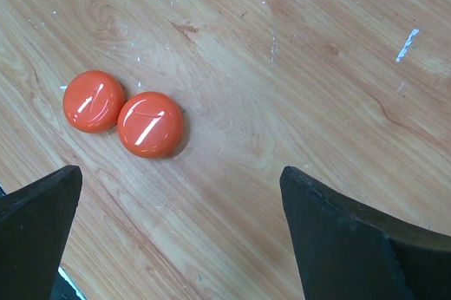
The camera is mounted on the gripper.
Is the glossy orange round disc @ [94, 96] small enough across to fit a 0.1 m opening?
yes

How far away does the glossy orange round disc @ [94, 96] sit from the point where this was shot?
The glossy orange round disc @ [94, 96] sits about 10.0 in away.

